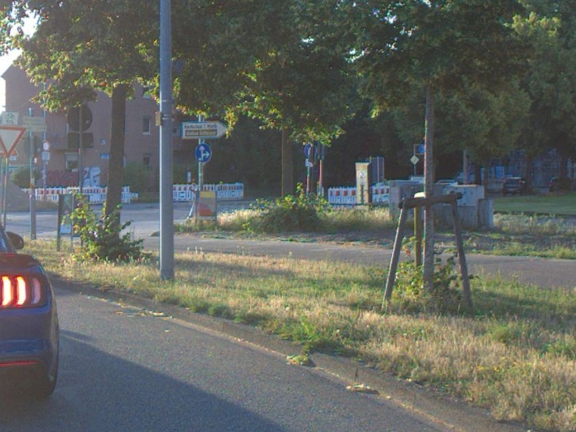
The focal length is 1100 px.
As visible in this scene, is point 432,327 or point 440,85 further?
point 440,85

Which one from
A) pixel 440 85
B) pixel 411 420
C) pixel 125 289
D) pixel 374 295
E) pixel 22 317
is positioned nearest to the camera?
pixel 22 317

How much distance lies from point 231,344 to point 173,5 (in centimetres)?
841

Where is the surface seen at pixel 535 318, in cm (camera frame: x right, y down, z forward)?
(243, 96, 1130)

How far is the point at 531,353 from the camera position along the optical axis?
951 cm

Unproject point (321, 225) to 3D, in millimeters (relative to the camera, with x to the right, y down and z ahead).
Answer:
(943, 264, 31649)

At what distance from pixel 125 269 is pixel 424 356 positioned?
28.1 feet

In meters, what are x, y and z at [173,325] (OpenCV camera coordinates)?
(-1.21, 1.11, 11.70)

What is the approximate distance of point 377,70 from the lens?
1233cm

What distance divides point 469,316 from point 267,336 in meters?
2.27

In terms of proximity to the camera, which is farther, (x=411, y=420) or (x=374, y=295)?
(x=374, y=295)

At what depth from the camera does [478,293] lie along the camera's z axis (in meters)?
12.5

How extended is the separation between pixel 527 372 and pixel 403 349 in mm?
1276

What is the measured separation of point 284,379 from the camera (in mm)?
8588

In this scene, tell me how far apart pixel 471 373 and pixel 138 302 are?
6459 mm

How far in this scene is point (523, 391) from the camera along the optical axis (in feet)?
24.9

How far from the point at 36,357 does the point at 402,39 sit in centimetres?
666

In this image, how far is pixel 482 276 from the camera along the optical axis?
50.4ft

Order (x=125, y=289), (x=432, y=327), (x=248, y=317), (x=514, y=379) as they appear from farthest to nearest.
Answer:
(x=125, y=289) → (x=248, y=317) → (x=432, y=327) → (x=514, y=379)

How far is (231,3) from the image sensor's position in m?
18.7

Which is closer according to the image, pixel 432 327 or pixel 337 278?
pixel 432 327

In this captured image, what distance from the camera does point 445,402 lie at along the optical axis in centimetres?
760

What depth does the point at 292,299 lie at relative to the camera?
12556 millimetres
